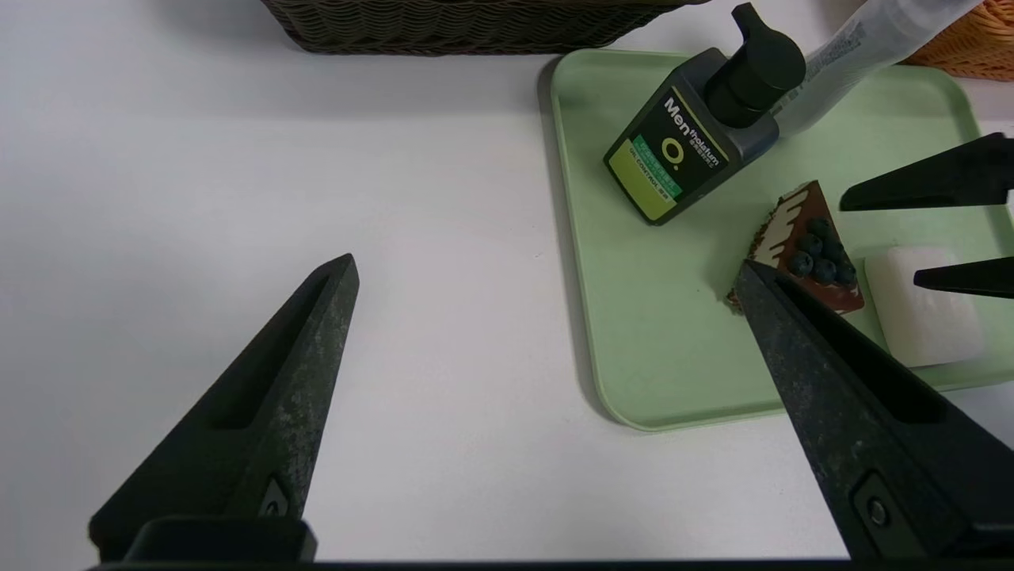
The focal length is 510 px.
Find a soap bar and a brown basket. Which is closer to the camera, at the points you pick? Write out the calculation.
Soap bar: at (931, 326), depth ≈ 34.9 cm
Brown basket: at (336, 26), depth ≈ 30.1 cm
Compare the depths: 30.1 < 34.9
Closer: brown basket
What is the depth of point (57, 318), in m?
0.265
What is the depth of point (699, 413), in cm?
32.5
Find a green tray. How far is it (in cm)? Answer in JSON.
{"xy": [677, 363], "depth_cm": 33.1}
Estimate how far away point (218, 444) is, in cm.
7.1
